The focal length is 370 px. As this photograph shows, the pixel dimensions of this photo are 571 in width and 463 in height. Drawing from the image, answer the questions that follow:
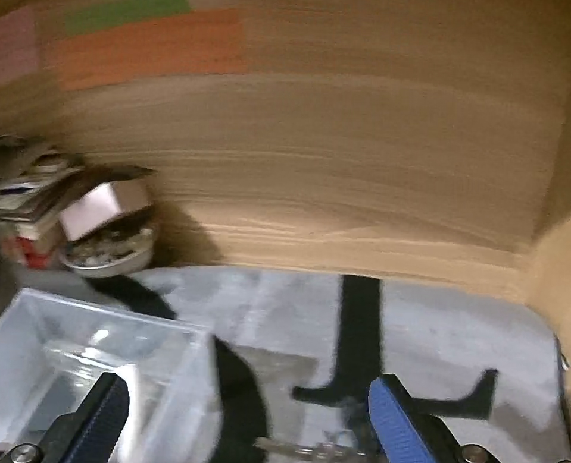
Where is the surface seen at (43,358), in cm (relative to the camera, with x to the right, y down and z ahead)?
(-20.7, 10.3, 25.2)

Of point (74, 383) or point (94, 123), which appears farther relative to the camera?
point (94, 123)

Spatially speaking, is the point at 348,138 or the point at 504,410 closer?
the point at 504,410

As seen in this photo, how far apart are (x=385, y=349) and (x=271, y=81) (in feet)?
0.849

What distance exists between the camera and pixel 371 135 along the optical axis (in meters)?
0.335

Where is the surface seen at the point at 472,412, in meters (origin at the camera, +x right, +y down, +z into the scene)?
(0.151, 0.134, 0.236)

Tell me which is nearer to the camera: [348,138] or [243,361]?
[243,361]

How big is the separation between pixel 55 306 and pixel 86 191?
136 millimetres

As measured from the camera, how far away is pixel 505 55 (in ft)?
0.873

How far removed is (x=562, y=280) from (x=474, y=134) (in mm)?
162

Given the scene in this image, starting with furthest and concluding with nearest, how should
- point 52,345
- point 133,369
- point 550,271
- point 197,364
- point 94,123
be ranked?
point 94,123 > point 550,271 > point 52,345 > point 133,369 > point 197,364

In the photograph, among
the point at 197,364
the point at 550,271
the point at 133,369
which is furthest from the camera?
the point at 550,271

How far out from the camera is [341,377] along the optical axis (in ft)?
0.886

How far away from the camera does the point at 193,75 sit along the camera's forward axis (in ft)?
1.073

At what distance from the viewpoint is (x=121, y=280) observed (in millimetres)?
338

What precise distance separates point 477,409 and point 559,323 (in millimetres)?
125

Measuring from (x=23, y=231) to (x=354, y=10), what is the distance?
0.381 m

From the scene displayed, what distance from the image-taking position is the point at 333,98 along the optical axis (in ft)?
1.060

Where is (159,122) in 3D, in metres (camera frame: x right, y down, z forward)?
(-0.126, -0.116, 0.355)

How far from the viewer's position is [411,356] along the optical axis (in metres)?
0.286

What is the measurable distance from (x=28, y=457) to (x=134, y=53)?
363 millimetres

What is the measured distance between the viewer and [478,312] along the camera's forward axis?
0.305m

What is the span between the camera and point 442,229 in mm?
367
